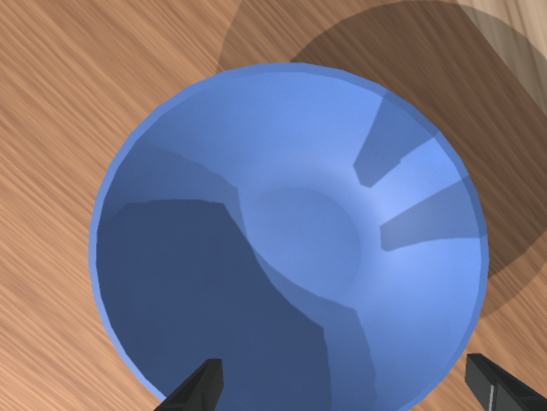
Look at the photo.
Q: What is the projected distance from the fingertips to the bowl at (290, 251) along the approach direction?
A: 2.1in
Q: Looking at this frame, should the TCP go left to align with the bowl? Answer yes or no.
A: yes
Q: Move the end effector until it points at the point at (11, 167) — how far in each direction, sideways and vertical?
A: left 6.1in, up 2.8in
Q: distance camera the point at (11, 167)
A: 6.6in
